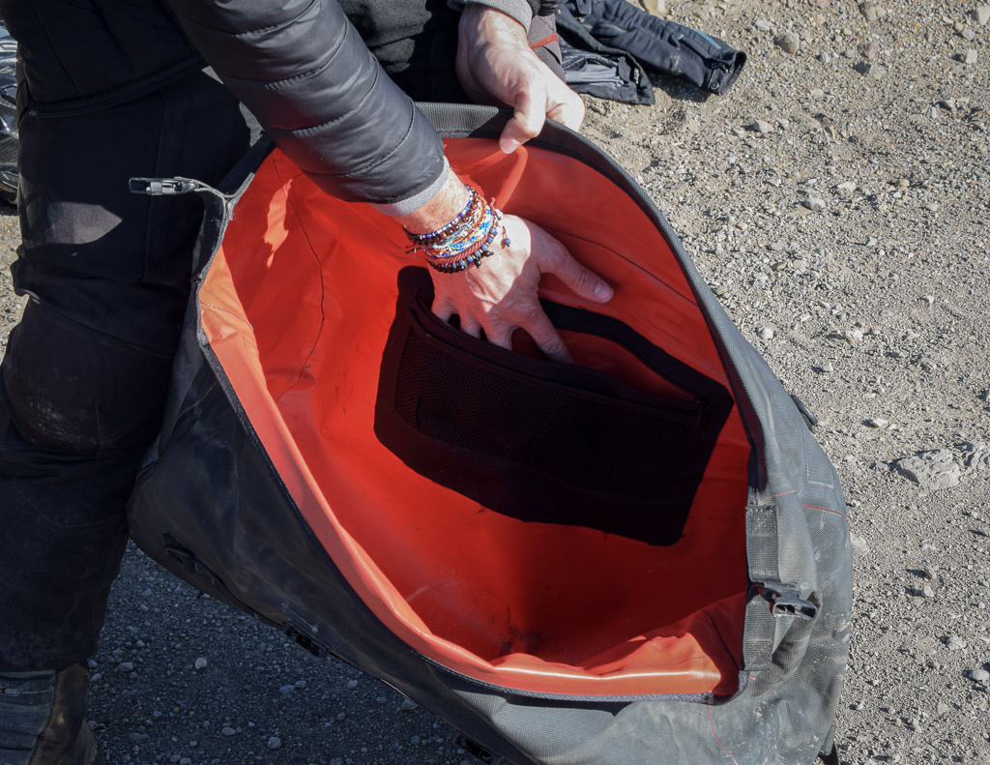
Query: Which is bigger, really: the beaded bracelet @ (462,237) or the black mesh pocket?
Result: black mesh pocket
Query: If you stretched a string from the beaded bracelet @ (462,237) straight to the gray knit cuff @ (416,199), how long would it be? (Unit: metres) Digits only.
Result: 0.060
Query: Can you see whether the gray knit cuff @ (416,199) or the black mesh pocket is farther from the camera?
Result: black mesh pocket
